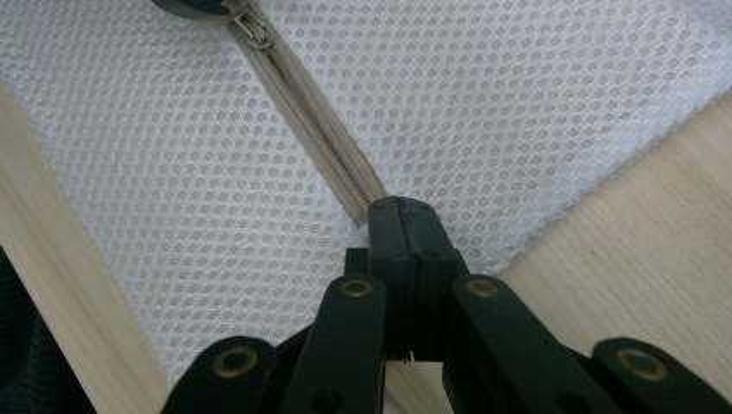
Quick one: the spot at pixel <420, 283> or the zipper @ <328, 147>, which is farther out from the camera? Use a full sentence.
Of the zipper @ <328, 147> and the spot at pixel <420, 283>, the more remote from the camera is the zipper @ <328, 147>.
i need the depth for the spot at pixel <698, 287>
Use a full sentence.
In camera coordinates, the spot at pixel <698, 287> has a depth of 4.2 inches.
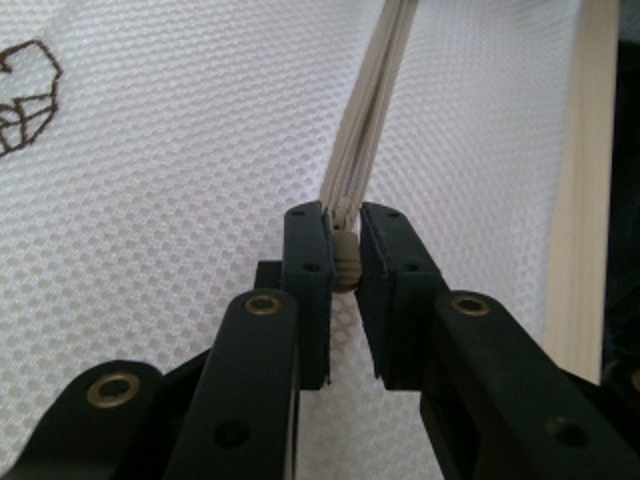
i need the depth for the zipper tape @ <367, 131>
Use a full sentence.
In camera coordinates, the zipper tape @ <367, 131> has a depth of 5.8 inches.
